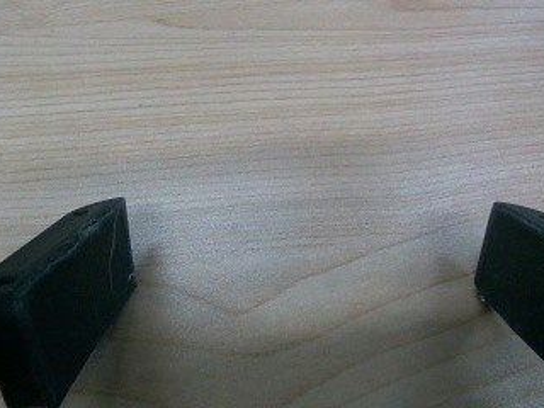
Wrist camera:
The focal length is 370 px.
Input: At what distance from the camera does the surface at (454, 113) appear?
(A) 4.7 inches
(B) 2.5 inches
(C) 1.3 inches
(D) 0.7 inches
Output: (A)
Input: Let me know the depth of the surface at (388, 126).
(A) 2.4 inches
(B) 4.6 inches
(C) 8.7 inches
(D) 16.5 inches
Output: (B)
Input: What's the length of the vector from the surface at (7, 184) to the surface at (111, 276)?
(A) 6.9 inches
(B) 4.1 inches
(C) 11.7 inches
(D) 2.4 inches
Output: (D)
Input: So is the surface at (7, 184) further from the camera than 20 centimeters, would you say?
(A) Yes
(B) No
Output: (B)
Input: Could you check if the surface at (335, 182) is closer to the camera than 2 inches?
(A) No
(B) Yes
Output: (A)
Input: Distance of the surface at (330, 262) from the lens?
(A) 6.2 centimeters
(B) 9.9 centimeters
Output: (B)
